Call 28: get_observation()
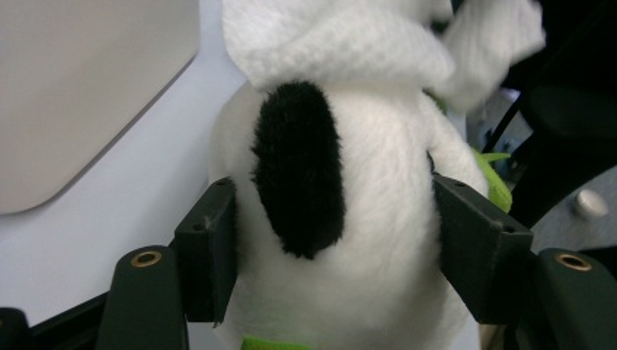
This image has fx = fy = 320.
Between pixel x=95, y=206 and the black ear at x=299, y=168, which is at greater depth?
Pixel x=95, y=206 is deeper.

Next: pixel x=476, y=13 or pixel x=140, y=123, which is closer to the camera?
Going with pixel x=476, y=13.

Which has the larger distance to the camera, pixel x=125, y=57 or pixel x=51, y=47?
Pixel x=125, y=57.

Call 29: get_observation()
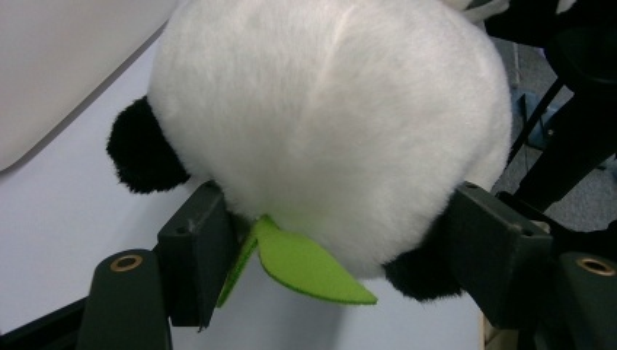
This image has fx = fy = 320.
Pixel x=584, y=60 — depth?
Its depth is about 304mm.

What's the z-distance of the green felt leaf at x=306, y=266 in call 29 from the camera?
I'd estimate 66mm.

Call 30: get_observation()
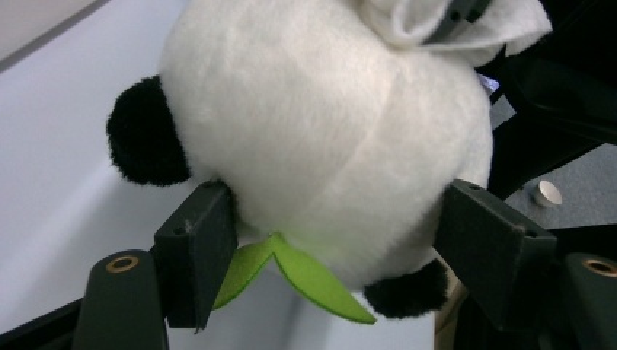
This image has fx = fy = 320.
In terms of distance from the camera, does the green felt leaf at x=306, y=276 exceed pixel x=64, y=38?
no

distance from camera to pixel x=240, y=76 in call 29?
About 69mm.

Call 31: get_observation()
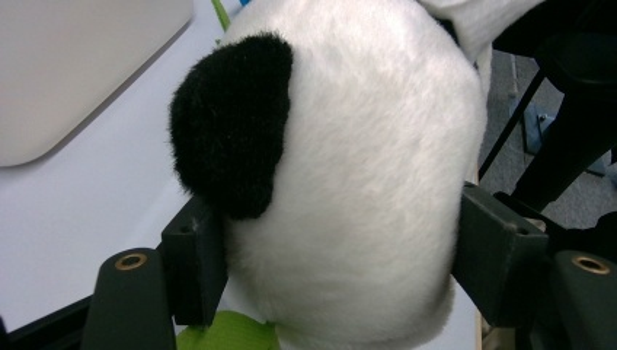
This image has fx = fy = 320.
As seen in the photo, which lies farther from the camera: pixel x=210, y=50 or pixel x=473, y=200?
pixel x=210, y=50

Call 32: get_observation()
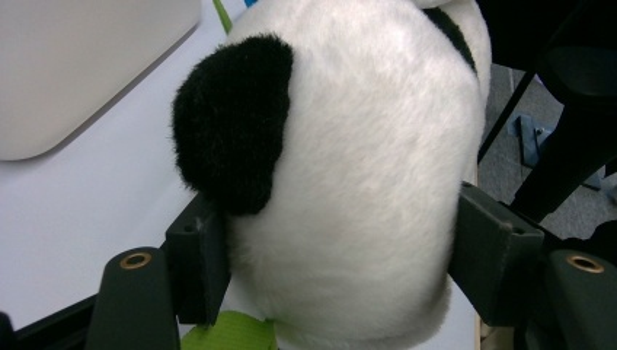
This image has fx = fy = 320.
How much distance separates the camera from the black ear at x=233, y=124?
Its depth is about 61mm.

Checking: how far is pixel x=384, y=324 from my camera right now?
Estimated at 77mm.

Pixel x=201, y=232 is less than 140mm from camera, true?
yes

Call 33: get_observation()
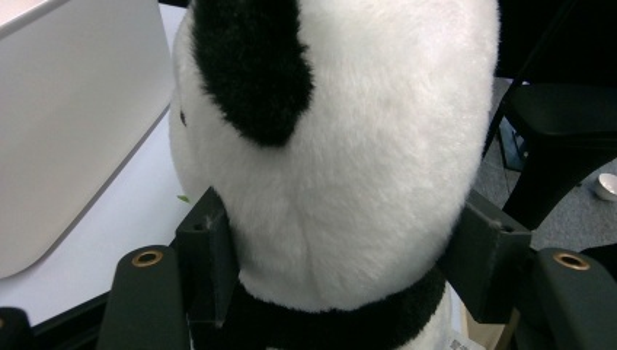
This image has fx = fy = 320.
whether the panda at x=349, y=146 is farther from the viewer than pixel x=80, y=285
no

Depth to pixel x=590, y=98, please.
Maybe 373mm.

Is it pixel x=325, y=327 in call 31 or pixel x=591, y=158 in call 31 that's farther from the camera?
Pixel x=591, y=158 in call 31 is more distant.

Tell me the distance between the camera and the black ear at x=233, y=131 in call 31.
63mm or so.

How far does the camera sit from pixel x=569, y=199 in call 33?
I'd estimate 1226mm.

